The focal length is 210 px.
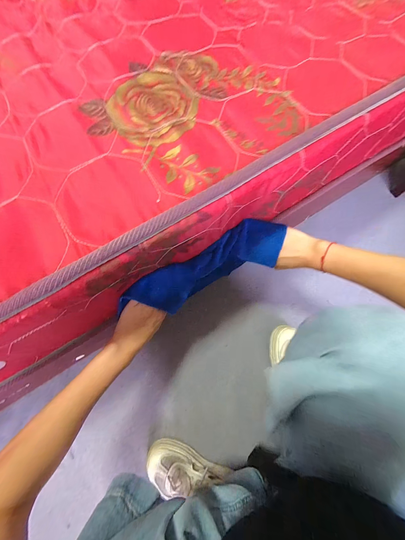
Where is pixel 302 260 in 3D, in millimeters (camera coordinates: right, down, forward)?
(189, -18, 397)

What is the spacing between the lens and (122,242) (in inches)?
9.68

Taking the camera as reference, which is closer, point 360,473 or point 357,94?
point 360,473

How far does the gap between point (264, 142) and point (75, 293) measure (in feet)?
1.067

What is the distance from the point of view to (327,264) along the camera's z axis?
14.36 inches

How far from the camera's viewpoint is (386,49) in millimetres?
356

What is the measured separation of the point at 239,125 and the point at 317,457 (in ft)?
1.496

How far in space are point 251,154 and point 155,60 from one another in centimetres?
24.4

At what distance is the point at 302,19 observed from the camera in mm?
378

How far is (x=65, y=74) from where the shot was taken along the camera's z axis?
1.146 ft

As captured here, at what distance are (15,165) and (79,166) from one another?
87mm

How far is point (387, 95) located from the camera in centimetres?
30.5

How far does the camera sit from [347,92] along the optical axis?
1.063ft

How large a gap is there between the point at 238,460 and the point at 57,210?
66.1cm

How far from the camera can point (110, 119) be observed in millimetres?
307

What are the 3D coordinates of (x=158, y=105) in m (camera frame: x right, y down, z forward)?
(-0.066, -0.247, 0.314)

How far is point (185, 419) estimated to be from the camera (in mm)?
551

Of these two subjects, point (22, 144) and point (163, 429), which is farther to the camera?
point (163, 429)

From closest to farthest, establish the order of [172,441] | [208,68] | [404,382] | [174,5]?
[404,382], [208,68], [174,5], [172,441]

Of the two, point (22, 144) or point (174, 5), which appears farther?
point (174, 5)

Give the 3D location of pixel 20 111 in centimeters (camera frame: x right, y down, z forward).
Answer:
(-27.6, -24.0, 31.8)

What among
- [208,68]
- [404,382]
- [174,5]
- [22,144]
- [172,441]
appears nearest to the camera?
[404,382]

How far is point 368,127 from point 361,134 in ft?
0.036
